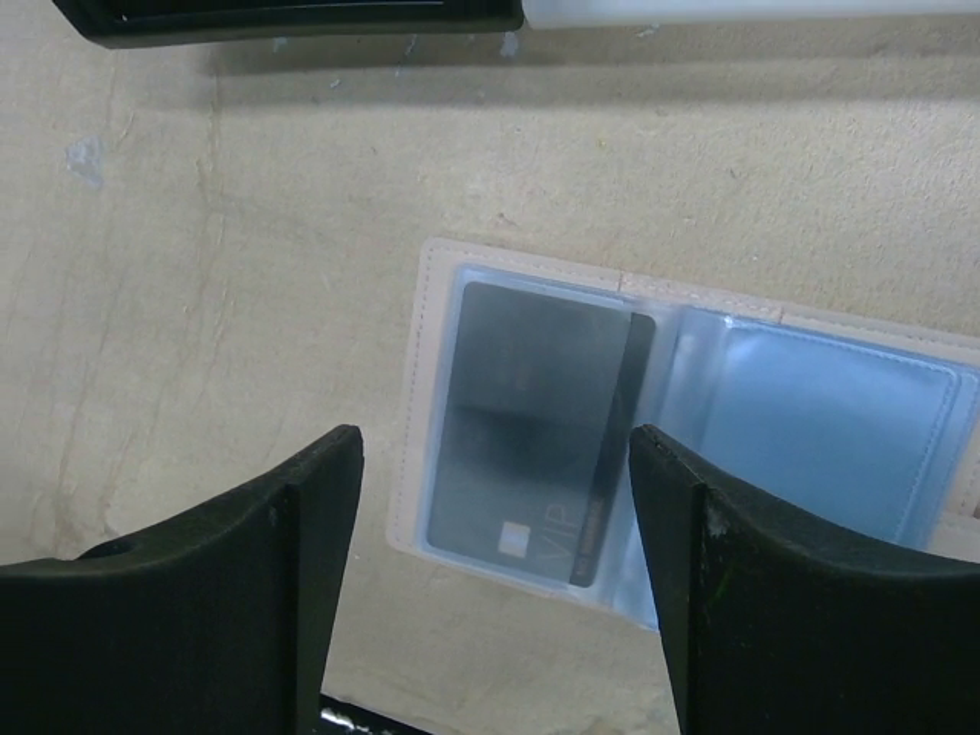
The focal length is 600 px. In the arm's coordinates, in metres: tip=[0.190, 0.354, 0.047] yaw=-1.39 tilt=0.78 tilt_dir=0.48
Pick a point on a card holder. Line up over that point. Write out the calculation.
Card holder: pixel (539, 356)
Spot straight below the gripper: (526, 412)
Error right in the picture ≈ 0.004 m
Error up in the picture ≈ 0.017 m
Picture right, in the arm's axes = (cos(yaw), sin(yaw)) = (cos(-1.39), sin(-1.39)) = (0.180, -0.984)
Picture up, in the arm's axes = (-sin(yaw), cos(yaw)) = (0.984, 0.180)
Move = error right × picture right + error up × picture up = 0.004 × (0.180, -0.984) + 0.017 × (0.984, 0.180) = (0.017, -0.001) m
Target = tip + move = (0.190, 0.354) + (0.017, -0.001) = (0.207, 0.353) m
Distance to move = √(0.017² + (-0.001)²) = 0.017 m
Already lined up (within 0.02 m)? 0.017 < 0.02, so yes
